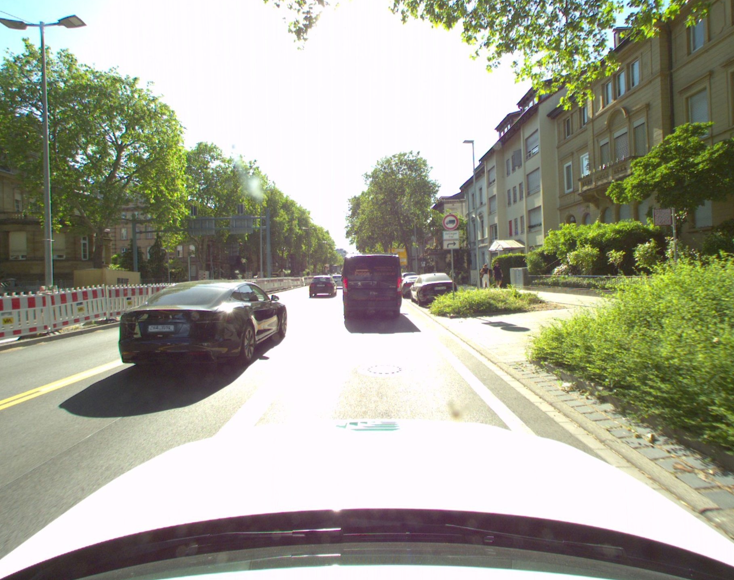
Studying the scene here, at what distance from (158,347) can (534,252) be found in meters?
26.7

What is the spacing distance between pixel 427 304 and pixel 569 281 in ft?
21.8

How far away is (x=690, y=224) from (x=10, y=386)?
2207cm

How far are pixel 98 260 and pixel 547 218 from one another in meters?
34.3

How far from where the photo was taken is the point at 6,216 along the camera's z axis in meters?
32.3

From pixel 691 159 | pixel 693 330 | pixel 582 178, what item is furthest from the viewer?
pixel 582 178

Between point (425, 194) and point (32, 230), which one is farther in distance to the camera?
point (425, 194)

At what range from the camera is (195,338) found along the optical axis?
5.51 metres

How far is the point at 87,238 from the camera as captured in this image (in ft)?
121

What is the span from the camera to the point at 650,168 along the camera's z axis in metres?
14.8

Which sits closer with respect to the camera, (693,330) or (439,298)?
(693,330)

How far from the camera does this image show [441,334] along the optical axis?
9.68m

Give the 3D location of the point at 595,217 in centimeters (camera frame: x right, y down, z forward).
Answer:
(1315, -414, 2246)

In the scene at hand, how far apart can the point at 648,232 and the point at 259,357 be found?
1743cm

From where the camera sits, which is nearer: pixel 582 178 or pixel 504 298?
pixel 504 298

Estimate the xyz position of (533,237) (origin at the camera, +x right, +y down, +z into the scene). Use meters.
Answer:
(12.75, -3.99, 30.04)

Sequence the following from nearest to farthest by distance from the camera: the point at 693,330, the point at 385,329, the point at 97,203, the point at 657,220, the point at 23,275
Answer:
the point at 693,330
the point at 385,329
the point at 657,220
the point at 97,203
the point at 23,275

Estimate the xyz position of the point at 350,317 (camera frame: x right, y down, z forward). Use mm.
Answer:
(-578, 947, 13914)

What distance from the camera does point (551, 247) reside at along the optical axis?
2285 cm

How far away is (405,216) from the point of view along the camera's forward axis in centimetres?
5098

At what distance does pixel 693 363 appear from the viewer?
345 centimetres

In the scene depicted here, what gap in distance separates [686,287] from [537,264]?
1832cm

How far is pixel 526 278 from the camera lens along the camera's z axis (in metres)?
22.6
